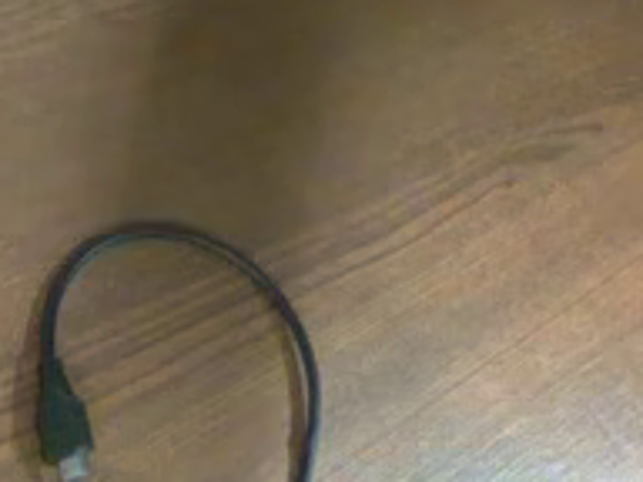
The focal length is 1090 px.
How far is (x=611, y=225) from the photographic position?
0.666 m

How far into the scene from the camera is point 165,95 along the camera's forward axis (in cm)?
54.6

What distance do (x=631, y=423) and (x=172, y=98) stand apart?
0.972ft

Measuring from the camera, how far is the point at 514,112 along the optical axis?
0.669 meters

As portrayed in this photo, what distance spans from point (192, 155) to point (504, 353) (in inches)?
7.52

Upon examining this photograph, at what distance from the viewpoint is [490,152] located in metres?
0.644

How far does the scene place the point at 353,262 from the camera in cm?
55.8

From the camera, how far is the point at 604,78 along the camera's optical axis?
726 millimetres

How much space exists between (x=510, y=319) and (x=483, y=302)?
1.8 cm

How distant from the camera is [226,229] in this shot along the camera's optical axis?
0.529 metres

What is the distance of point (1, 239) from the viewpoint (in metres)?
0.467

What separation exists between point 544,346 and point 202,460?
21.4 cm

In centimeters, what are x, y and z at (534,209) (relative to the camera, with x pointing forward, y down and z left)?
(64.0, -1.9, -11.8)

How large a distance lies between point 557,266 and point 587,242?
32 millimetres

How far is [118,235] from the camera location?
1.626 ft

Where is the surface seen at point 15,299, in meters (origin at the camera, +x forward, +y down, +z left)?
(0.459, 0.025, 0.133)

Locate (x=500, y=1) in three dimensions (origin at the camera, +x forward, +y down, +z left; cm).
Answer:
(71.0, -15.4, -11.1)
